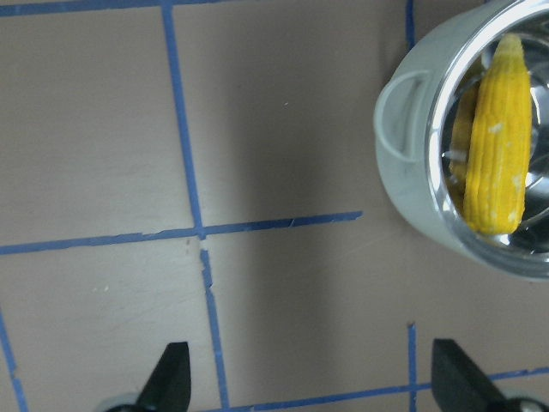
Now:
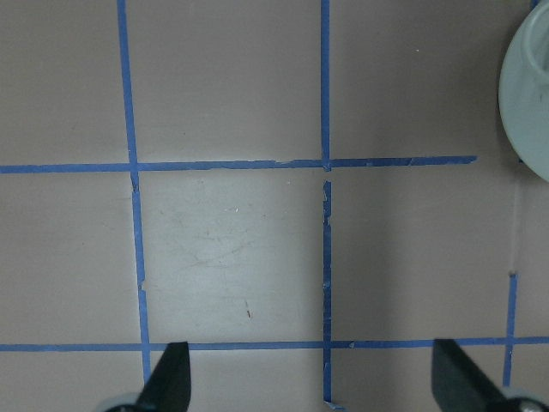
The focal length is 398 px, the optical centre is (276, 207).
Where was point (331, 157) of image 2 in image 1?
[204, 224]
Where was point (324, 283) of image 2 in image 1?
[215, 353]
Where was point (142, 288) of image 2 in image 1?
[16, 377]
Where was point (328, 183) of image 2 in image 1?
[205, 251]
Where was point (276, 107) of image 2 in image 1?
[135, 176]
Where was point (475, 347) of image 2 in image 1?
[380, 396]
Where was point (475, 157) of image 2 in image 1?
[361, 212]
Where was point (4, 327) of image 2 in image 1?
out of view
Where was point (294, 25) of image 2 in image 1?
[142, 82]
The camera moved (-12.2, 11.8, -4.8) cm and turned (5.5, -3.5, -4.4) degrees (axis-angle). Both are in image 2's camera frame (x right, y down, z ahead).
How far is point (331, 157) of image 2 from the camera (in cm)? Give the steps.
Match in image 1: (204, 224)
Lens distortion: small
Without the rotation = (204, 224) rotated by (-5.5, 3.5, 4.4) degrees = (226, 258)
Parallax in x = 226 - 331 = -105 px
Pixels from centre = 226 - 276 = -50 px
Depth = (focal length * move right - pixels from centre * move ahead) / parallax = (398 * (-12.2) - (-50) * (-4.8)) / (-105) = (-4855.6 - 240) / (-105) = -5095.6 / (-105) = 48.5 cm
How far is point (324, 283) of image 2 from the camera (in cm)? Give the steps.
Match in image 1: (215, 353)
Lens distortion: small
Without the rotation = (215, 353) rotated by (-5.5, 3.5, 4.4) degrees = (225, 392)
Parallax in y = 392 - 283 = 109 px
Pixels from centre = 392 - 207 = 185 px
Depth = (focal length * move down - pixels from centre * move ahead) / parallax = (398 * 11.8 - 185 * (-4.8)) / 109 = (4696.4 - (-888)) / 109 = 5584.4 / 109 = 51.2 cm
